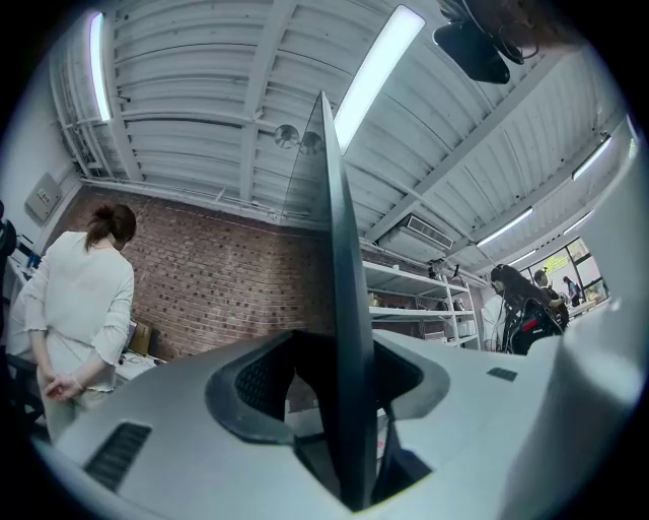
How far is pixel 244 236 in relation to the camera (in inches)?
66.73

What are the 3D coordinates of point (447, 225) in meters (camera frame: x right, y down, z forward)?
(2.137, -0.564, 2.223)

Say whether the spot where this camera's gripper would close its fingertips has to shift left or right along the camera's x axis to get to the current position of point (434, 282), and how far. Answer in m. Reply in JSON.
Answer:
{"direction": "right", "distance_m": 1.427}

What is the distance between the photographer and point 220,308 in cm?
127.9

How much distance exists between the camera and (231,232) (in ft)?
5.399

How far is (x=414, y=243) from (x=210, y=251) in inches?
109.06

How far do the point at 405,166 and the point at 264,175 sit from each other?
165.8 centimetres

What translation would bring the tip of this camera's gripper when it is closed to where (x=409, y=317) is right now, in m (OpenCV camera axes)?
(1.007, 0.662, 1.537)

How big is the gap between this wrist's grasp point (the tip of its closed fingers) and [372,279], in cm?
170.1

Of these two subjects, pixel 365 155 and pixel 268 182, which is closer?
pixel 365 155

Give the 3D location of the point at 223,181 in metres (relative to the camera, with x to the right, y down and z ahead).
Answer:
(-1.347, -1.023, 1.688)

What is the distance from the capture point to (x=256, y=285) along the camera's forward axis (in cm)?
151.9

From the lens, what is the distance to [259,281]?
5.088ft

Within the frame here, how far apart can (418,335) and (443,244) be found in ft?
5.120

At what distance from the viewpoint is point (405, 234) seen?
2.046 meters

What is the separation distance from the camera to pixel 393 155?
1377 millimetres

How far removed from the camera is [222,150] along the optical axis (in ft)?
4.353

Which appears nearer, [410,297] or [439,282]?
[439,282]

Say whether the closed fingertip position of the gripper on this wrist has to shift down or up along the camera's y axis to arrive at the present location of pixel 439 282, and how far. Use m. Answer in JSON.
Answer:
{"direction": "down", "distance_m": 0.284}

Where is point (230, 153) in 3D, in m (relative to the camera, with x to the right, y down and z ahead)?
(-1.073, -1.188, 1.376)

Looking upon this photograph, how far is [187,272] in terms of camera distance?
125.9cm

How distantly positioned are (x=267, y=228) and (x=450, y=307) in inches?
106.63

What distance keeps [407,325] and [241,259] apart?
2.425 m

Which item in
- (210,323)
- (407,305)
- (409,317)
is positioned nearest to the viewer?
(210,323)

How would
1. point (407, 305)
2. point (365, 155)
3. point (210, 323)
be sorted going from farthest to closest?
1. point (407, 305)
2. point (365, 155)
3. point (210, 323)

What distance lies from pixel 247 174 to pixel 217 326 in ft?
5.303

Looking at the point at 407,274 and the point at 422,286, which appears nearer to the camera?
the point at 407,274
